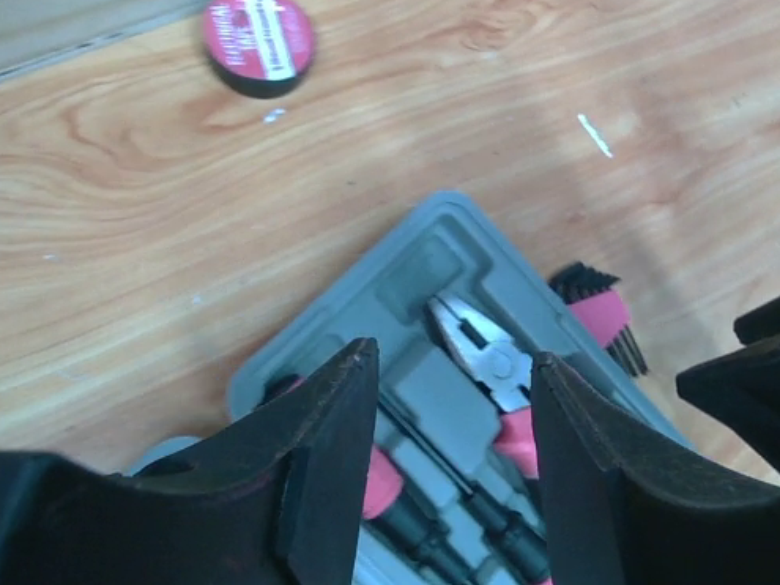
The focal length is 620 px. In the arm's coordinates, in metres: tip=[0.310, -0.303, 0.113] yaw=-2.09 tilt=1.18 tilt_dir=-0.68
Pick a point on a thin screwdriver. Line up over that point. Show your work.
Thin screwdriver: pixel (517, 543)
Going straight down, the gripper lands at: (359, 396)
Offset right in the picture ~ 0.060 m
Offset up in the picture ~ -0.052 m
Picture right, in the arm's axes = (cos(yaw), sin(yaw)) = (cos(-2.09), sin(-2.09)) = (-0.496, -0.868)
Picture up, in the arm's axes = (-sin(yaw), cos(yaw)) = (0.868, -0.496)
Move = offset right * picture right + offset up * picture up = 0.060 * (-0.496, -0.868) + (-0.052) * (0.868, -0.496) = (-0.075, -0.026) m
Target = tip + move = (0.310, -0.303) + (-0.075, -0.026) = (0.235, -0.329) m
Distance to move = sqrt((-0.075)**2 + (-0.026)**2) = 0.079 m
Lined up before moving (within 0.02 m)? 0.079 >= 0.02, so no
